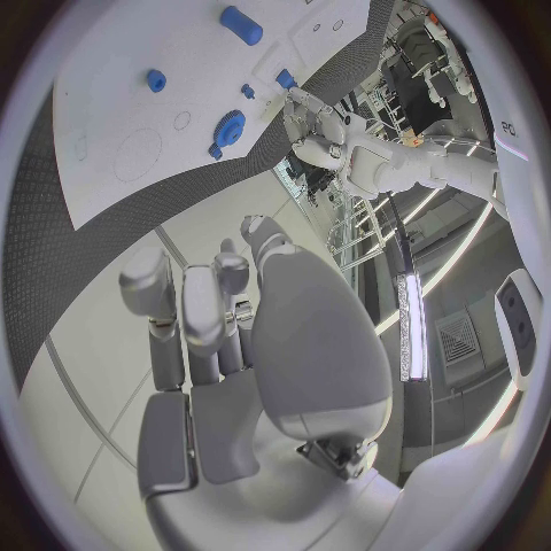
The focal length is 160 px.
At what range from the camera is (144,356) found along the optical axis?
2.931 feet

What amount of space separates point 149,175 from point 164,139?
0.186ft

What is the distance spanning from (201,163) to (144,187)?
126mm

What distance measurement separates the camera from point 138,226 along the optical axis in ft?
0.804

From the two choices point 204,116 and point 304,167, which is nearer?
point 204,116

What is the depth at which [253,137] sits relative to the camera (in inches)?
13.05

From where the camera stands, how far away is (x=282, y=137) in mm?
470

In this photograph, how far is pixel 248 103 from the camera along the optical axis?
207 millimetres

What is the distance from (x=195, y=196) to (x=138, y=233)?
17.9 cm

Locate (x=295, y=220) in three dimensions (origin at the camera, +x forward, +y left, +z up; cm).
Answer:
(152.8, -25.3, 44.4)

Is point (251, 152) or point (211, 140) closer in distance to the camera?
point (211, 140)

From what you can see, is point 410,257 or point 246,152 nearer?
point 246,152

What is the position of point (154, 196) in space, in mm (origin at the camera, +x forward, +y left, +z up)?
(228, 219, 118)

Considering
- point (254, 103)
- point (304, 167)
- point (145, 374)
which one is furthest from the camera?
point (304, 167)

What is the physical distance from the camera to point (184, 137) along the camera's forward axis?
17.1 centimetres

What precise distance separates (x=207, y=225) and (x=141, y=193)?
885 mm

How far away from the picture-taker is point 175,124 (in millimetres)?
138

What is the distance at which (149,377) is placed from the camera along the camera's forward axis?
34.79 inches

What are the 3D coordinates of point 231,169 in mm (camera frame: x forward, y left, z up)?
(420, 120, 258)

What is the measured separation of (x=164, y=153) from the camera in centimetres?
16.5

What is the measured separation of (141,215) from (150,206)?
0.023 metres

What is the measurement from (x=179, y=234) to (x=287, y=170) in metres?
1.602

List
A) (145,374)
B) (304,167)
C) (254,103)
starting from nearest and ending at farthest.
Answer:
(254,103) → (145,374) → (304,167)
